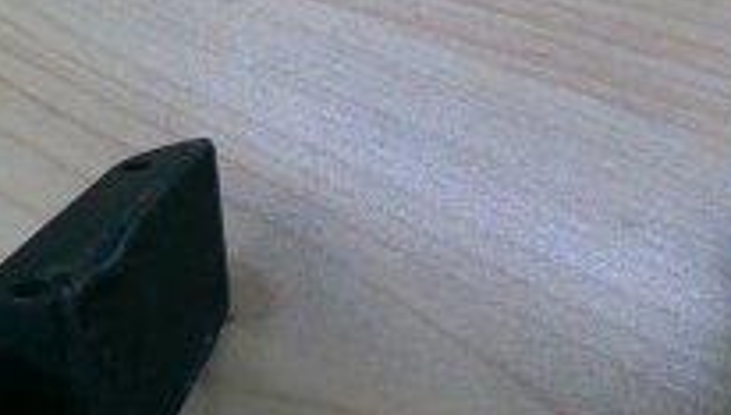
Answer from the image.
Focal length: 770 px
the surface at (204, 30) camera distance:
5.0 in
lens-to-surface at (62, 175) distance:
4.6 in
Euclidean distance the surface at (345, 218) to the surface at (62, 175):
1.7 in
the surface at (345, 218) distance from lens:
4.3 in
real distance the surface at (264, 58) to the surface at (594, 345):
2.6 in
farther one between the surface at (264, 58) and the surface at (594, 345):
The surface at (264, 58)
